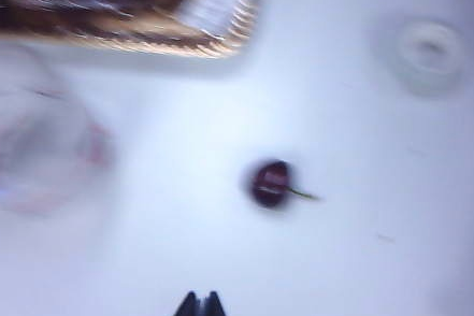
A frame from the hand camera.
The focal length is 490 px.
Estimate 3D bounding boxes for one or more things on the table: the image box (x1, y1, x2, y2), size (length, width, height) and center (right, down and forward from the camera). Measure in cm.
- white tape roll: [393, 20, 463, 95], [4.3, 4.2, 1.5], [12.4, -6.4, 30.8] cm

